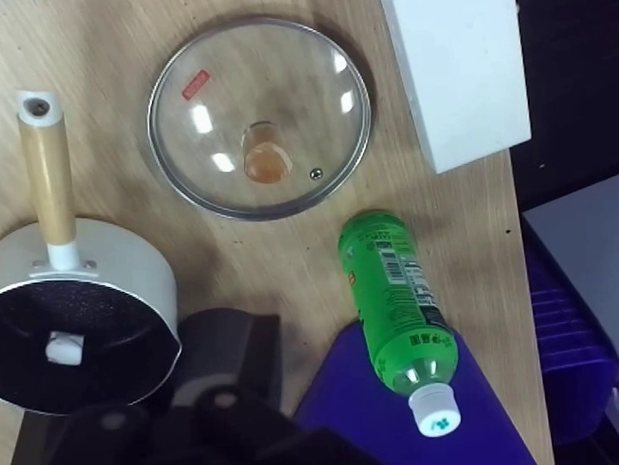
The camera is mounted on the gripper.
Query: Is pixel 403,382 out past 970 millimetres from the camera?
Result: no
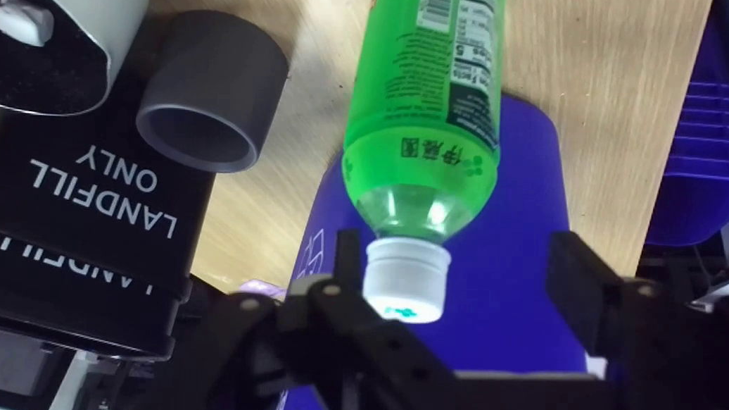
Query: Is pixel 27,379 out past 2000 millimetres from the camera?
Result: no
